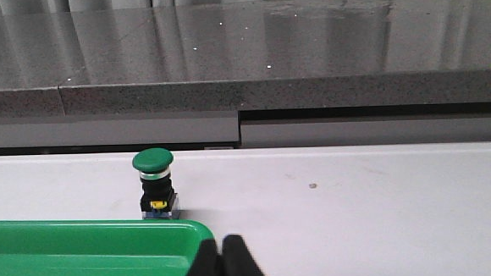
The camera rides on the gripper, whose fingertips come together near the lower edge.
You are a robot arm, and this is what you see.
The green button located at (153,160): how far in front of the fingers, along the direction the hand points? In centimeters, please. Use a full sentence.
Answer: Along where the gripper points, the separation between its tips and the green button located at (153,160) is 25.9 centimeters.
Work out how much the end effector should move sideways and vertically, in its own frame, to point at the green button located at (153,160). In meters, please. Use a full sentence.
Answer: In the gripper's own frame, pointing the fingers straight at the green button located at (153,160) calls for a shift of 0.064 meters to the left and 0.068 meters down.
